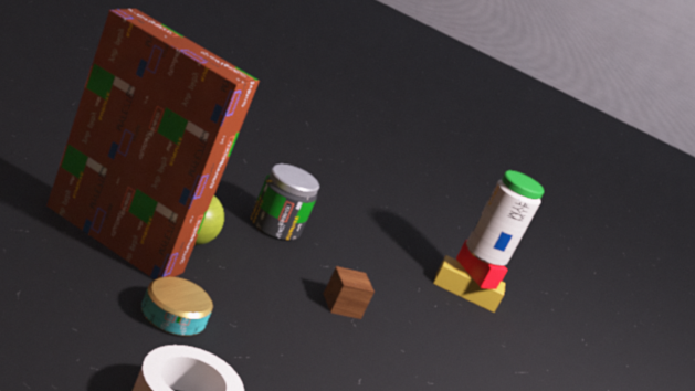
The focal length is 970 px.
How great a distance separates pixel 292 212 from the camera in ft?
4.993

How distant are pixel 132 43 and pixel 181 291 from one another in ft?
1.055

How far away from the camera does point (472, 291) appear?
1624 millimetres

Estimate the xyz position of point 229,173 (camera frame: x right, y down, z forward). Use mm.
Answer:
(-206, -38, 1693)

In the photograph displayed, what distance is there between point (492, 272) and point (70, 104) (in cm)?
77.8

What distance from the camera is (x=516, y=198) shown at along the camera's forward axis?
1.542 m

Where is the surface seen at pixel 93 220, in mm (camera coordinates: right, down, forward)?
(-346, 34, 1320)

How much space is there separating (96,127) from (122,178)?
7.6 cm

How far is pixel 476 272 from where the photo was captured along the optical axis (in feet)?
5.297

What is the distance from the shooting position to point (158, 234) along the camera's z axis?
4.194ft

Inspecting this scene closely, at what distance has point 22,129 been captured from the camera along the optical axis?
5.005 feet

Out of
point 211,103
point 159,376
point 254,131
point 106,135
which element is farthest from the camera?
point 254,131

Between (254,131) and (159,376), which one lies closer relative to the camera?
(159,376)

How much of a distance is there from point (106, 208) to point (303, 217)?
0.346 metres

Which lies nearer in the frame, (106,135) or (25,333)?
(25,333)

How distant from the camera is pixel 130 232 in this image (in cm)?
129.7

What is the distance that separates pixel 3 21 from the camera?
189.7cm
